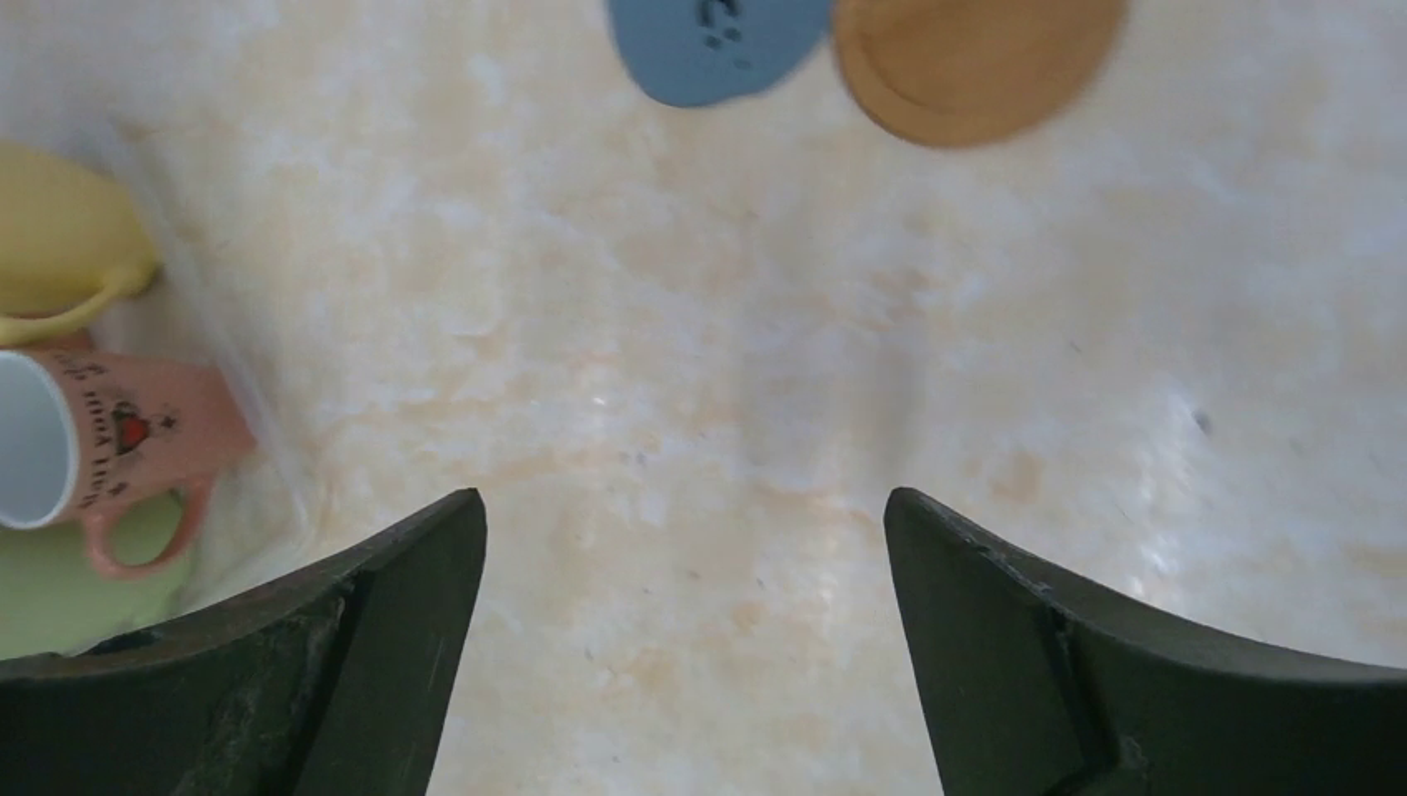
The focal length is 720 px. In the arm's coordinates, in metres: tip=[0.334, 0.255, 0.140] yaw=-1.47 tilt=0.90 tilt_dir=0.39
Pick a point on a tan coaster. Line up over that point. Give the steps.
Tan coaster: at (971, 60)
Going straight down, the gripper lands at: (803, 451)
Error right in the image ≈ 0.057 m
Error up in the image ≈ 0.131 m
Image right, in the arm's axes = (cos(yaw), sin(yaw)) = (cos(-1.47), sin(-1.47)) = (0.101, -0.995)
Image up, in the arm's axes = (-sin(yaw), cos(yaw)) = (0.995, 0.101)
Move = error right × image right + error up × image up = 0.057 × (0.101, -0.995) + 0.131 × (0.995, 0.101) = (0.136, -0.043) m
Goal = tip + move = (0.334, 0.255) + (0.136, -0.043) = (0.470, 0.212) m
Length of the move = √(0.136² + (-0.043)²) = 0.143 m
Lined up before the move (within 0.02 m)? 0.143 ≥ 0.02, so no
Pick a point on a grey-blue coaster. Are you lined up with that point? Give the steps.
Grey-blue coaster: at (719, 35)
Going straight down, the gripper lands at: (803, 451)
Error right in the image ≈ -0.030 m
Error up in the image ≈ 0.153 m
Image right, in the arm's axes = (cos(yaw), sin(yaw)) = (cos(-1.47), sin(-1.47)) = (0.101, -0.995)
Image up, in the arm's axes = (-sin(yaw), cos(yaw)) = (0.995, 0.101)
Move = error right × image right + error up × image up = -0.030 × (0.101, -0.995) + 0.153 × (0.995, 0.101) = (0.149, 0.045) m
Goal = tip + move = (0.334, 0.255) + (0.149, 0.045) = (0.483, 0.300) m
Length of the move = √(0.149² + 0.045²) = 0.156 m
Lined up (within 0.02 m)? 0.156 ≥ 0.02, so no
